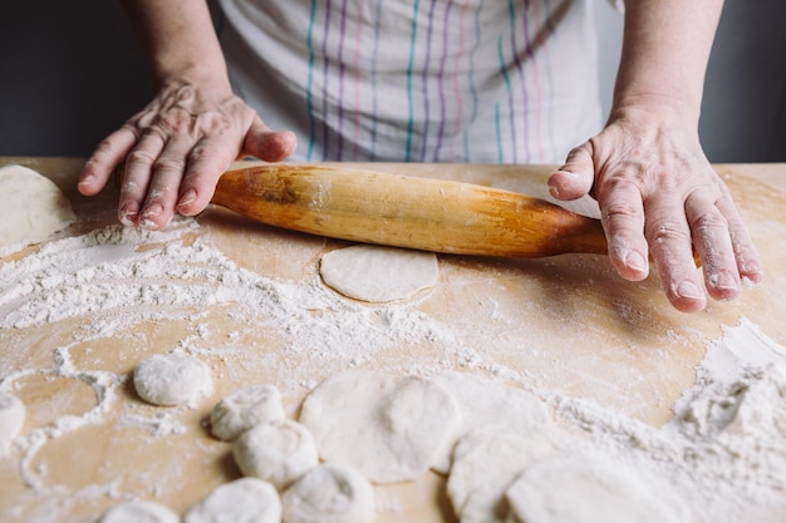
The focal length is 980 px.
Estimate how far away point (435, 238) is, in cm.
68.9
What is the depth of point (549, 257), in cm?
70.8
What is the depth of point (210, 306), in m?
0.649
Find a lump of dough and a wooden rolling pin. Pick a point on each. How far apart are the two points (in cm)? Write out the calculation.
Lump of dough: pixel (381, 423), depth ≈ 55.6 cm
Wooden rolling pin: pixel (404, 210), depth ≈ 68.9 cm
Gap across the image ≈ 12.9 cm
Depth gap = 68.9 − 55.6 = 13.3 cm
Total distance = √(gap across the image² + depth gap²) = √(12.9² + 13.3²) = 18.5 cm
